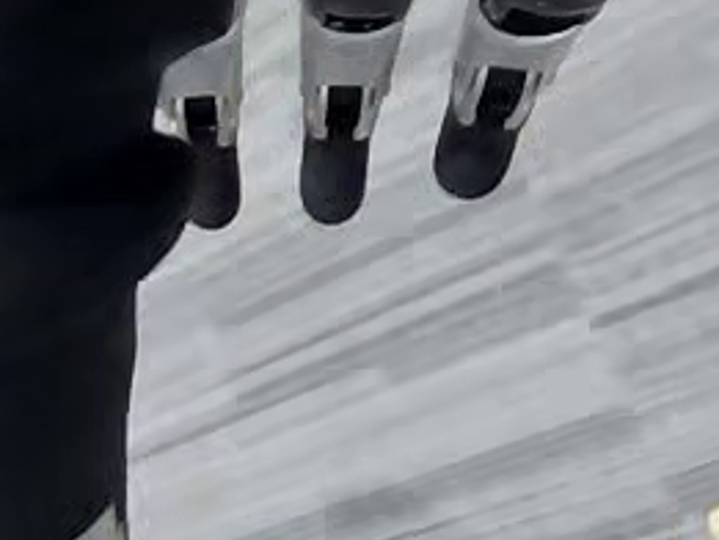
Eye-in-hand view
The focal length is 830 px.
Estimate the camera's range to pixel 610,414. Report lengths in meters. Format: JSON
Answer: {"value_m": 0.620}
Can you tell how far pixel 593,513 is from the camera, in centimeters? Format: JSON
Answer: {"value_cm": 59.7}
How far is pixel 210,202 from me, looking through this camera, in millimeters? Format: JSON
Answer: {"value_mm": 164}
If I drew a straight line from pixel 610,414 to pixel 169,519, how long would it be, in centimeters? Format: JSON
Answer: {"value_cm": 36.9}
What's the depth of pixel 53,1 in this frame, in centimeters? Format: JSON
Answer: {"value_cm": 4.6}
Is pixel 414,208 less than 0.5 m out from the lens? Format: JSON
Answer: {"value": false}
